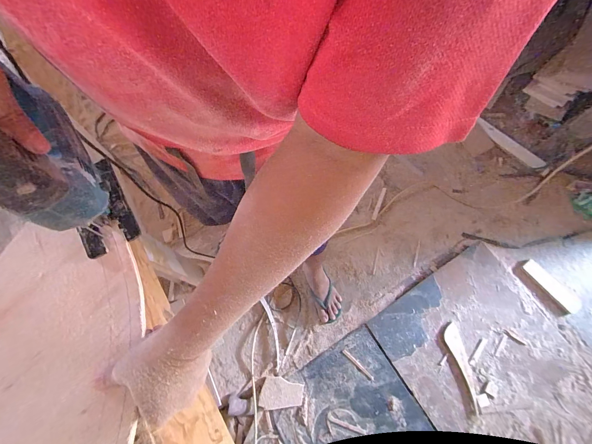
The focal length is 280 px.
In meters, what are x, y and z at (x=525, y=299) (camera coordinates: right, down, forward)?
(0.868, 0.295, 1.075)

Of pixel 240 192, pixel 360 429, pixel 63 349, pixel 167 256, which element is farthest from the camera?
pixel 360 429

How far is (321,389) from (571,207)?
1.280 meters

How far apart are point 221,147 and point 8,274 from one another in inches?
12.63

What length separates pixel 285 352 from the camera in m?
1.052

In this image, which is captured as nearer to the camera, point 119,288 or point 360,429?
point 119,288

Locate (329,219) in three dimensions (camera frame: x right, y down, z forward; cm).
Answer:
(2.6, -0.2, 21.8)

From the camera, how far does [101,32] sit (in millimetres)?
183

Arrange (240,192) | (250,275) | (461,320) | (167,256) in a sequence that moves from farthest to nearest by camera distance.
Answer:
1. (461,320)
2. (167,256)
3. (240,192)
4. (250,275)

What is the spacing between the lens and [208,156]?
0.419 metres

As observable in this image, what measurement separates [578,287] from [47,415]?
155.1 centimetres

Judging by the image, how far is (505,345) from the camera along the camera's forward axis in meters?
1.030

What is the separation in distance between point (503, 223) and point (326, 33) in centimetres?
135.8

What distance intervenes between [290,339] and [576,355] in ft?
3.318

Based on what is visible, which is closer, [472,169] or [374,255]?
[374,255]

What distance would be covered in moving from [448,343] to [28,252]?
119.9cm

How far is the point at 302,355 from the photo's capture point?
1.051 meters

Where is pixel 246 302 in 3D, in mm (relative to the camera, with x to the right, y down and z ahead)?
(-44, 71, 250)

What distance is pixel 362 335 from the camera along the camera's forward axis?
1.057 metres

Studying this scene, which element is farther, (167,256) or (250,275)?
(167,256)

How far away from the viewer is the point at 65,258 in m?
0.368

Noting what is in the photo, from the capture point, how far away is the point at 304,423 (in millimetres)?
974

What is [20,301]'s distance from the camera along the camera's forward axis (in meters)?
0.351
